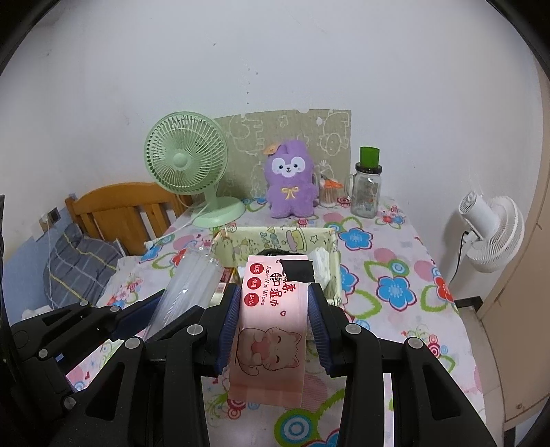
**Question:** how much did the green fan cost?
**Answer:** can't tell from the photo

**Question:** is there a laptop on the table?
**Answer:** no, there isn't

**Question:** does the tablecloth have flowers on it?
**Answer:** yes, it's covered in colorful flowers.

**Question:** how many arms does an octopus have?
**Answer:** an octopus has eight arms.

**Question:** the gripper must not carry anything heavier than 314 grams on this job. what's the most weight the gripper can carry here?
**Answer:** it can carry up to 314 grams.

**Question:** What's the range from the camera to the purple plush at pixel (290, 182) in inches?
**Answer:** 21.3in

**Question:** What is the Euclidean distance between the purple plush at pixel (290, 182) and the spot at pixel (180, 348) in inches?
**Answer:** 20.3in

**Question:** For my depth test, please say which of the flowered counter at pixel (388, 268) and the spot at pixel (360, 308) is the farther object.
**Answer:** the flowered counter at pixel (388, 268)

